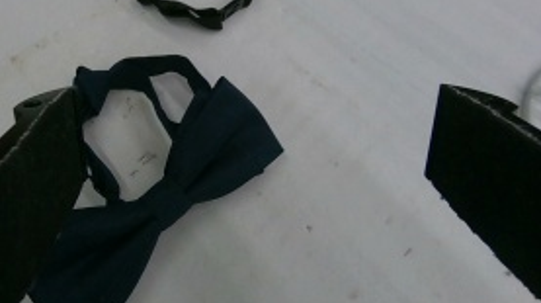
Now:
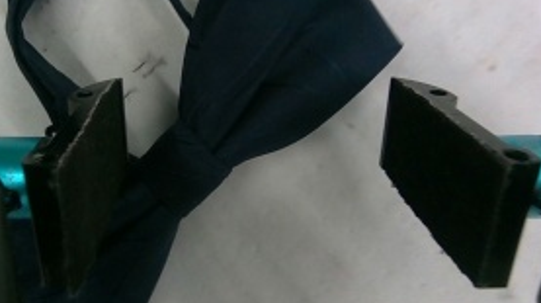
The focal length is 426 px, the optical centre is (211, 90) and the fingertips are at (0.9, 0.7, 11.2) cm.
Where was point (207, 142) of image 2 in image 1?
[181, 185]
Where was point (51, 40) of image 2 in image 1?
[93, 141]
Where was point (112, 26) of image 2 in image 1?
[127, 136]
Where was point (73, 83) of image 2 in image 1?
[103, 164]
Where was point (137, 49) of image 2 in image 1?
[141, 149]
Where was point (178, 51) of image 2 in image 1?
[165, 151]
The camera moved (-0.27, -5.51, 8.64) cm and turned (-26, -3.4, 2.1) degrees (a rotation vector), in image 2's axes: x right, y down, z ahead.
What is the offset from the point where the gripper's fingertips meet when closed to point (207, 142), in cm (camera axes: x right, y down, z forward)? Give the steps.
Same point in image 1: (181, 185)
Lens distortion: small
Corrected for the turn = (181, 185) rotated by (26, 3.4, -2.1) degrees = (207, -11)
Shift in y = -11 - 142 = -153 px
Pixels from centre = -11 - 90 = -101 px
Depth = (focal length * move down - pixels from centre * move ahead) / shift = (426 * (-5.51) - (-101) * 8.64) / (-153) = (-2347.26 - (-872.64)) / (-153) = -1474.62 / (-153) = 9.6 cm
Right of the camera = (x - centre x) * depth / focal length = (207 - 211) * 9.6 / 426 = -0.1 cm
Down from the camera = (y - centre y) * depth / focal length = (142 - 90) * 9.6 / 426 = 1.2 cm
Offset = (right, down, depth) - fingertips = (-0.1, 1.2, 9.6) - (0.9, 0.7, 11.2) = (-1.0, 0.5, -1.6) cm
If I closed now, would that point be between the fingertips? yes
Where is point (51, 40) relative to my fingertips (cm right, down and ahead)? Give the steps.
Same point in image 1: (93, 141)
Lens distortion: small
Corrected for the turn = (93, 141) rotated by (26, 3.4, -2.1) degrees = (114, -53)
Shift in y = -53 - 40 = -93 px
Pixels from centre = -53 - 90 = -143 px
Depth = (focal length * move down - pixels from centre * move ahead) / shift = (426 * (-5.51) - (-143) * 8.64) / (-93) = (-2347.26 - (-1235.52)) / (-93) = -1111.74 / (-93) = 12.0 cm
Right of the camera = (x - centre x) * depth / focal length = (51 - 211) * 12.0 / 426 = -4.5 cm
Down from the camera = (y - centre y) * depth / focal length = (40 - 90) * 12.0 / 426 = -1.4 cm
Offset = (right, down, depth) - fingertips = (-4.5, -1.4, 12.0) - (0.9, 0.7, 11.2) = (-5.4, -2.1, 0.8) cm
If I closed now, would that point be between the fingertips? no
